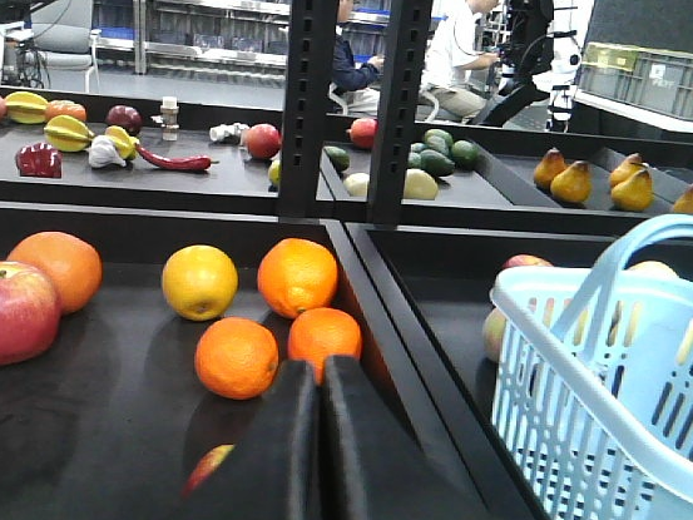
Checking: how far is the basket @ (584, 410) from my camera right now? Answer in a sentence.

The basket @ (584, 410) sits 417mm from the camera.

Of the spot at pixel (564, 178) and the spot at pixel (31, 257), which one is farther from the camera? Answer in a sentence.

Of the spot at pixel (31, 257) and the spot at pixel (564, 178), the camera is farther from the spot at pixel (564, 178).

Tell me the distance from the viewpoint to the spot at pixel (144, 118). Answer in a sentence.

Relative to the camera, the spot at pixel (144, 118) sits at a depth of 1491mm.

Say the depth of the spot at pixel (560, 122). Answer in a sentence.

From the viewpoint of this photo, the spot at pixel (560, 122) is 2452mm away.

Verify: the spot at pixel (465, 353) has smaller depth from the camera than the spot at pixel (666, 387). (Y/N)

N.

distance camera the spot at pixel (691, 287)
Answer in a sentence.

The photo places the spot at pixel (691, 287) at a depth of 561mm.

